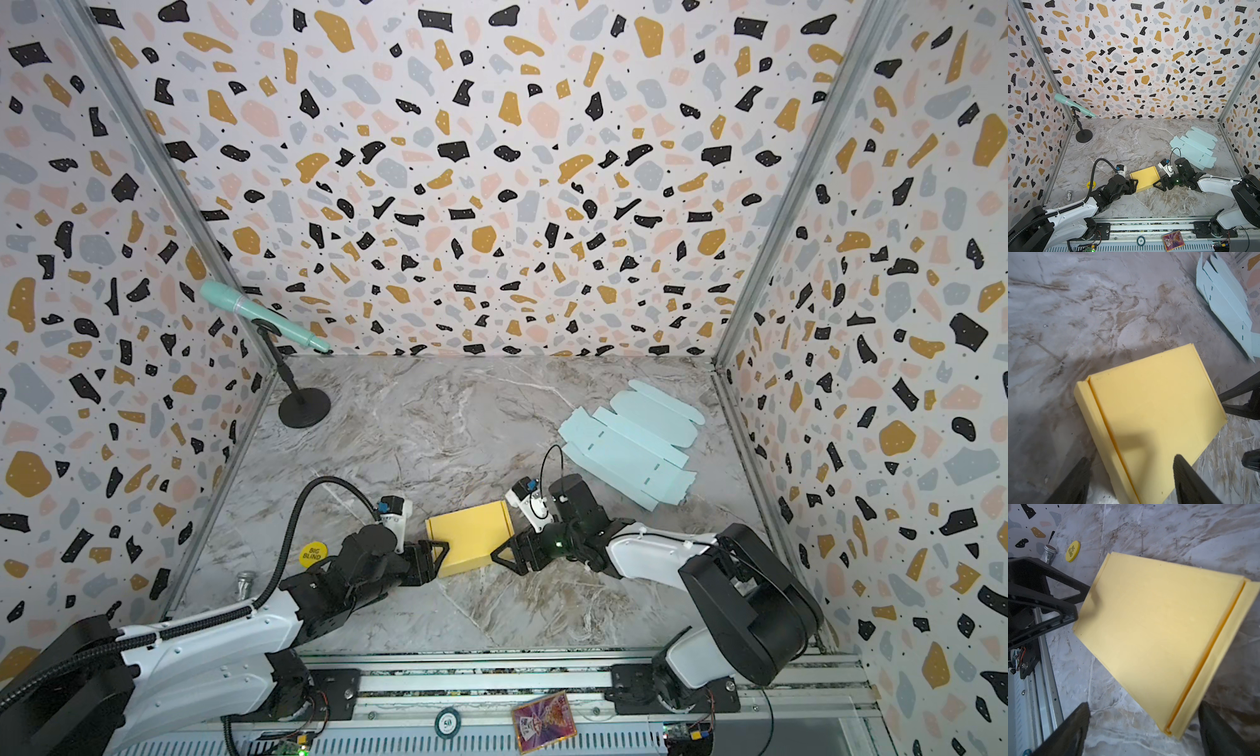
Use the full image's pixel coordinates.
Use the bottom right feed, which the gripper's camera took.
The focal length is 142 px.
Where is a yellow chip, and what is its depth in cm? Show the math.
Position in the image: (1072, 551)
Edges: (1068, 561), (1077, 541)
Span in the image = sqrt((1077 - 1068)^2 + (561 - 541)^2) = 22 px
Physical span: about 4.9 cm
Distance from the camera = focal length * physical span / span in the image = 142 * 4.9 / 22 = 31.6 cm
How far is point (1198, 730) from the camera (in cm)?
11.4
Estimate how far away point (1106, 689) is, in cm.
17.9
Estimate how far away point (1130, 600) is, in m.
0.13
